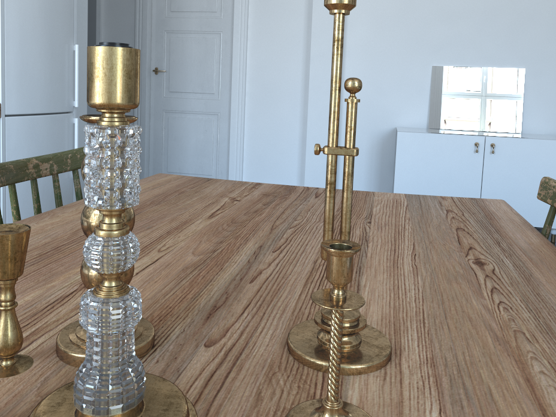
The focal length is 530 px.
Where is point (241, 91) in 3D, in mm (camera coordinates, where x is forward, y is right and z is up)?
(4485, -314, 1012)

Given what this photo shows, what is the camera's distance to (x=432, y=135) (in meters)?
3.73

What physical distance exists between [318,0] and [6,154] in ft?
8.56

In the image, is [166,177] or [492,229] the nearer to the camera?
[492,229]

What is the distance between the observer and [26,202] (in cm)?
274

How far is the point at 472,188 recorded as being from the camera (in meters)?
3.76

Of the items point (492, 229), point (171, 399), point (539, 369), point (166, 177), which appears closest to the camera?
point (171, 399)

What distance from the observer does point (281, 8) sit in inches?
169

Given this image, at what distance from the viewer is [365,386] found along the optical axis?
1.74 ft

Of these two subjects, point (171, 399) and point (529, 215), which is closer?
point (171, 399)

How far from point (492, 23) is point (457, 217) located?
3370 millimetres

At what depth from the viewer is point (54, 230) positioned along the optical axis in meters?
0.98

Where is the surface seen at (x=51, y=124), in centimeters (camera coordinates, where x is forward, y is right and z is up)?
(284, -124, 46)

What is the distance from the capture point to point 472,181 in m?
3.75

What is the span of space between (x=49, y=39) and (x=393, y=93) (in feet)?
8.74

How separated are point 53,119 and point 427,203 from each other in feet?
7.34

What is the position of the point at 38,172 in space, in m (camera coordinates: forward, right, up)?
(1.22, -0.56, 0.08)

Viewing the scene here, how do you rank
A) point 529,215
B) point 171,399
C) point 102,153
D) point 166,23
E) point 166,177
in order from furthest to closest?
1. point 166,23
2. point 529,215
3. point 166,177
4. point 171,399
5. point 102,153

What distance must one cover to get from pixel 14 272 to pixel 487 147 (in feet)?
11.9

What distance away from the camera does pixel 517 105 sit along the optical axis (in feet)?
13.3

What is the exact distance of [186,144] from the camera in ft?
15.7

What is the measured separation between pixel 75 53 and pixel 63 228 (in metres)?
2.30

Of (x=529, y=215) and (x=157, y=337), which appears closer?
(x=157, y=337)
